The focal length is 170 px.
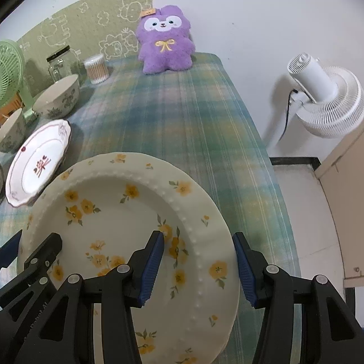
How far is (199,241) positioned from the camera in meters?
0.10

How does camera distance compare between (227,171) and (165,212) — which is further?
(227,171)

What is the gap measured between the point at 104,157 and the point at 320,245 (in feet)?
3.90

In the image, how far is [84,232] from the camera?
136 mm

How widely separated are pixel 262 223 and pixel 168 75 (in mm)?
359

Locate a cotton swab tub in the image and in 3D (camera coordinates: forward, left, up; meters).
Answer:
(95, 68), at (0.329, 0.224, 0.288)

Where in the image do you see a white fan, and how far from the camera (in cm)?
[327,95], 32.2 cm

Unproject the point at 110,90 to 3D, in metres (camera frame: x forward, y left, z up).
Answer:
(0.335, 0.167, 0.213)

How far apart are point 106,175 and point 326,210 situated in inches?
50.44

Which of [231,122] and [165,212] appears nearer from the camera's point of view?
[165,212]

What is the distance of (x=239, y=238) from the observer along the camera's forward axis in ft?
0.33

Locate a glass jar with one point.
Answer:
(59, 63)

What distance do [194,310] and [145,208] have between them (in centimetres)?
8.4

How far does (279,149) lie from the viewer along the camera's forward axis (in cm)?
91.3

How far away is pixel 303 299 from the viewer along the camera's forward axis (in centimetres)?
5.2

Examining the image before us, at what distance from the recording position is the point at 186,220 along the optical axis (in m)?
0.11

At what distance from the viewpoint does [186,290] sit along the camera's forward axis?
9.3 centimetres

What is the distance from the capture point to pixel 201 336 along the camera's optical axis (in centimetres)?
6.9

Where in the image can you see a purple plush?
(164, 41)

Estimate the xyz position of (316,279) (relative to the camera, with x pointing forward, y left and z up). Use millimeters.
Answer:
(53, -62, -45)

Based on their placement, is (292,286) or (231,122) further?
(231,122)
